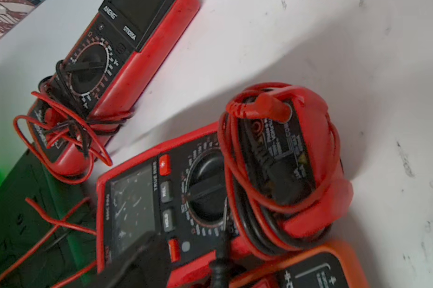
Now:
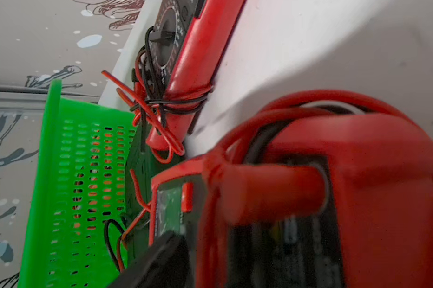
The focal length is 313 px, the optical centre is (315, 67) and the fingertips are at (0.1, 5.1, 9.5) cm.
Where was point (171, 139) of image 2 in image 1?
[94, 156]
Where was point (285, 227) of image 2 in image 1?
[268, 135]
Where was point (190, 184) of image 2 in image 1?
[167, 155]
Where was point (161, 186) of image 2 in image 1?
[116, 177]
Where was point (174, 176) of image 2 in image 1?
[141, 160]
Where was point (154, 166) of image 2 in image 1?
[60, 190]
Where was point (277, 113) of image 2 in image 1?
[251, 91]
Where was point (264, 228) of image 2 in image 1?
[255, 138]
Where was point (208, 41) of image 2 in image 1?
[142, 71]
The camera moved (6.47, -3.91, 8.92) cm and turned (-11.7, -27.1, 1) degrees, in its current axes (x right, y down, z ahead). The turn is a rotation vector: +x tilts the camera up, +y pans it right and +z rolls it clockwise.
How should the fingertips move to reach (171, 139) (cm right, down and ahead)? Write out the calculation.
Same point in image 1: (94, 156)
Lens distortion: small
With the camera's turn undone = (94, 156) rotated by (11.7, 27.1, -1) degrees = (275, 81)
Shift in x = 275 − 171 = 104 px
Pixels from centre = 275 − 315 = -40 px
Depth = (focal length × move right − pixels from centre × move ahead) ÷ shift = (313 × 6.47 − (-40) × 8.92) ÷ 104 = (2025.11 − (-356.8)) ÷ 104 = 2381.91 ÷ 104 = 22.9 cm
Right of the camera ≈ -10.6 cm
Down from the camera ≈ 5.0 cm
Offset = (right, down, depth) − fingertips = (-10.6, 5.0, 22.9) − (0.1, 5.1, 9.5) = (-10.7, -0.1, 13.4) cm
Would closing now pinch that exact spot? no
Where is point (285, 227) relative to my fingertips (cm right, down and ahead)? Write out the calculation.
Same point in image 1: (268, 135)
Lens distortion: small
With the camera's turn undone = (268, 135) rotated by (11.7, 27.1, -1) degrees = (421, 70)
Shift in y = 70 − 227 = -157 px
Pixels from centre = 70 − 67 = 3 px
Depth = (focal length × move down − pixels from centre × move ahead) ÷ shift = (313 × (-3.91) − 3 × 8.92) ÷ (-157) = (-1223.83 − 26.76) ÷ (-157) = -1250.59 ÷ (-157) = 8.0 cm
Right of the camera ≈ -0.7 cm
Down from the camera ≈ 3.8 cm
Offset = (right, down, depth) − fingertips = (-0.7, 3.8, 8.0) − (0.1, 5.1, 9.5) = (-0.8, -1.3, -1.5) cm
Would closing now pinch that exact spot? no
